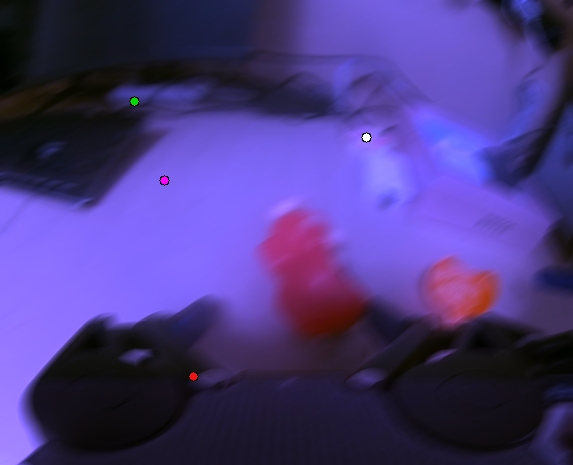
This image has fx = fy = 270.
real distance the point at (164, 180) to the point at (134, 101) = 9.4 inches
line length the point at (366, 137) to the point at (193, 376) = 12.4 inches
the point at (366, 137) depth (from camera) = 12.0 inches
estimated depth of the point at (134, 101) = 13.6 inches
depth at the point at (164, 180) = 9.1 inches
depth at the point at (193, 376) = 2.4 inches
